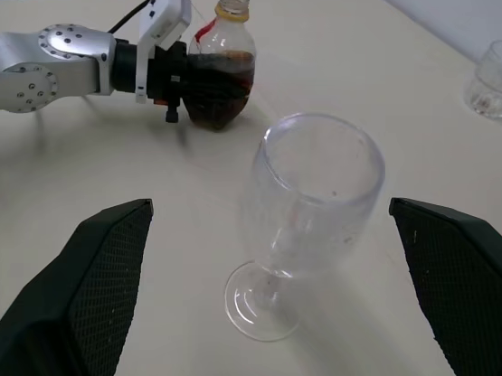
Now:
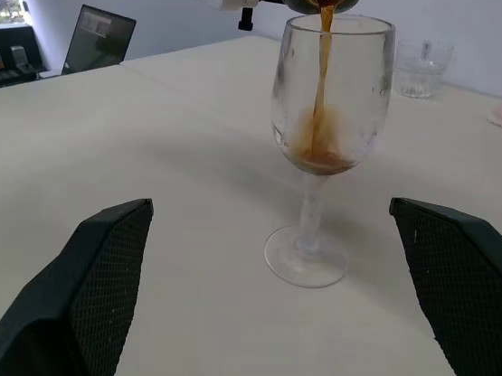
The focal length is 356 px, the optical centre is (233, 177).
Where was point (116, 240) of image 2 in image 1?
on the gripper
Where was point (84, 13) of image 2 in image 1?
out of view
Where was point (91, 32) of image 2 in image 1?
out of view
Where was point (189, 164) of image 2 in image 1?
[201, 149]
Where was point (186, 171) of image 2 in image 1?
[195, 156]
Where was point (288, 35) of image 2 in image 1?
[267, 157]
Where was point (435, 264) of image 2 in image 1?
on the gripper
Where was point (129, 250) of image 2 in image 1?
on the gripper
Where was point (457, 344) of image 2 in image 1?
on the gripper
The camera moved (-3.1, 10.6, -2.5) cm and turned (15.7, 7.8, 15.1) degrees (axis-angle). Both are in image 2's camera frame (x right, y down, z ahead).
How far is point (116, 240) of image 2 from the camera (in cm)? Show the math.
Match in image 1: it moves with the camera, so can't triangulate
Depth by eye: about 7.5 cm
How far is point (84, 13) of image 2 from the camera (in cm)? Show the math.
Match in image 1: out of view, so can't triangulate
Depth by eye: about 103.3 cm
